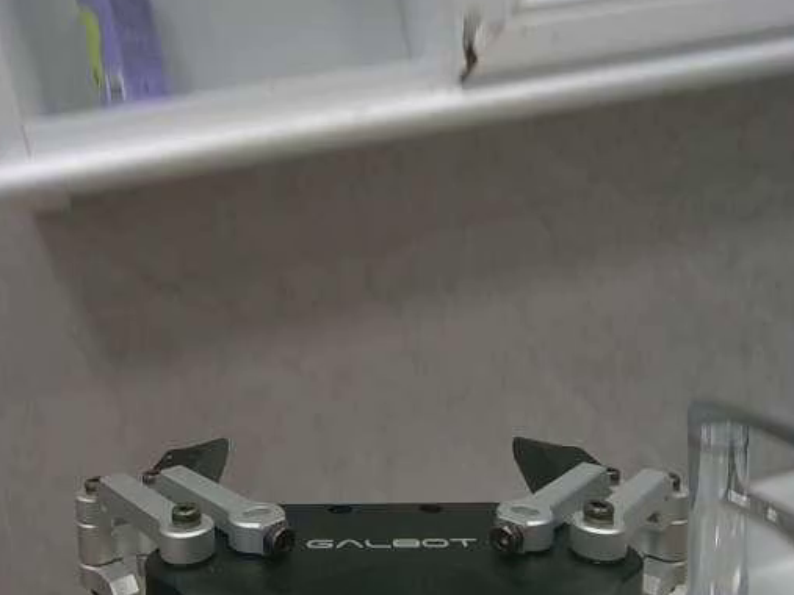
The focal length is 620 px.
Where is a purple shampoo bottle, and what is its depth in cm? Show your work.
Location: (118, 25)
Opposite edges: (83, 18), (149, 3)
Size in pixels = √((149 - 83)² + (18 - 3)²) = 68 px
True size ≈ 4.0 cm
Distance from the camera = focal length × true size / size in pixels = 620 × 4.0 / 68 = 36.5 cm
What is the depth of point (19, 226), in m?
0.445
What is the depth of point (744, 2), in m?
0.395
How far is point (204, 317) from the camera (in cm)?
47.7
